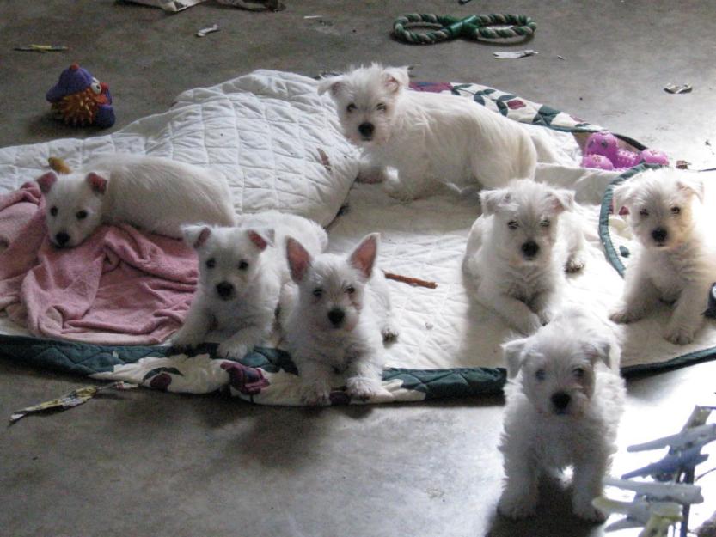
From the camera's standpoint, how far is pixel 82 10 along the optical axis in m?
9.03

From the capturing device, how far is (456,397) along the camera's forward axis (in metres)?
4.11

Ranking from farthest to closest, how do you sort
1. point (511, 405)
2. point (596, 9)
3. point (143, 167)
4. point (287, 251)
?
point (596, 9)
point (143, 167)
point (287, 251)
point (511, 405)

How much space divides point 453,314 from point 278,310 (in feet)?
3.10

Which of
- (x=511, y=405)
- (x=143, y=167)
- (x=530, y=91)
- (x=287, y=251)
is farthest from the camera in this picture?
(x=530, y=91)

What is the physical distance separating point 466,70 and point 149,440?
4.99 m

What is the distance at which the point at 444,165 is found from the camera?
576 centimetres

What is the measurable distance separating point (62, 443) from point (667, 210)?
3081 millimetres

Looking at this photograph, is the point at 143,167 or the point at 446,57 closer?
the point at 143,167

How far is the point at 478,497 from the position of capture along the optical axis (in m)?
3.49

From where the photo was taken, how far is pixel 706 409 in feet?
6.29

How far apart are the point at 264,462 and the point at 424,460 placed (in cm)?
69

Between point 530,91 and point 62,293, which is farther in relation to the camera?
point 530,91

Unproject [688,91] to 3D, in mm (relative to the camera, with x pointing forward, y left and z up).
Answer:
(7184, -2767, 1481)

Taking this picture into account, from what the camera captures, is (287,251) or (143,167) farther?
(143,167)

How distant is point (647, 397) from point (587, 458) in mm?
1002

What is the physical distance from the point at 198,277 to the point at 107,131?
2.32m

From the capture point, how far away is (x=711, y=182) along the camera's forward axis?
214 inches

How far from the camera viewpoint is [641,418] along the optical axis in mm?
3900

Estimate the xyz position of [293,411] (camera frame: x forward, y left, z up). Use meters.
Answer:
(4.01, 0.30, -0.67)

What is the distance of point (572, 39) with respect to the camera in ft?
27.3

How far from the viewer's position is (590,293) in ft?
15.8

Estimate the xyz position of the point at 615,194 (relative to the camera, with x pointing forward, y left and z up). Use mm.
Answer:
(4527, -1359, 390)
